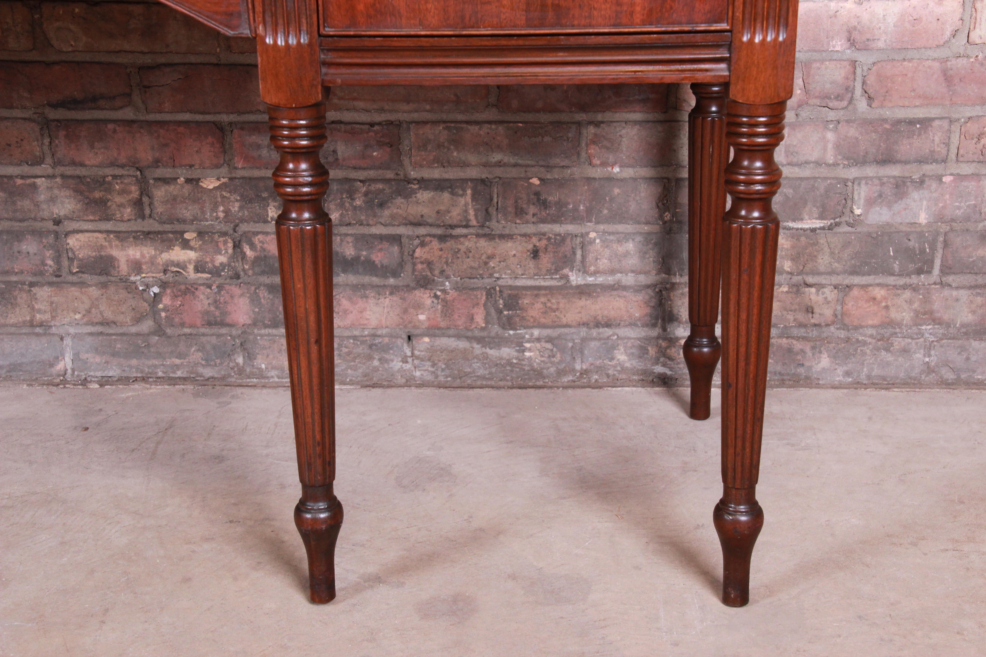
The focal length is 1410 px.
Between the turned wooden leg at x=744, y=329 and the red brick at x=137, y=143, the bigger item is the turned wooden leg.
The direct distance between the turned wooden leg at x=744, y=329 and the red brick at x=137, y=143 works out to 3ft.
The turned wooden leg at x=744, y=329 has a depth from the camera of 4ft.
